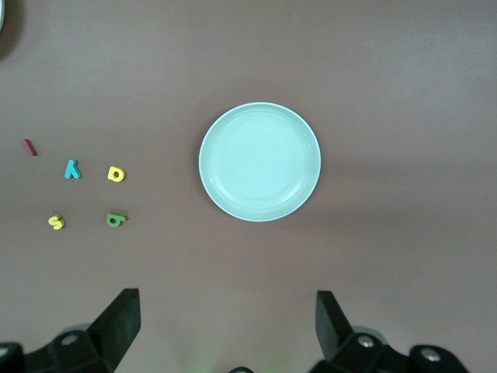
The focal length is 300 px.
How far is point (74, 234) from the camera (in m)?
0.551
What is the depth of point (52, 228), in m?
0.546
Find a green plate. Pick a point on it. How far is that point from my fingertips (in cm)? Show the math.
Where the fingertips would meet: at (230, 297), depth ≈ 16.4 cm
Green plate: at (259, 162), depth ≈ 51.1 cm
Forward = object depth - fingertip depth = 51.1 - 16.4 = 34.7 cm
Right of the fingertips ≈ 2.7 cm
Down from the fingertips ≈ -10.3 cm
Straight-line distance = √(forward² + right² + down²) = √(34.7² + 2.7² + (-10.3)²) = 36.3 cm
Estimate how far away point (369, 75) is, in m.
0.477
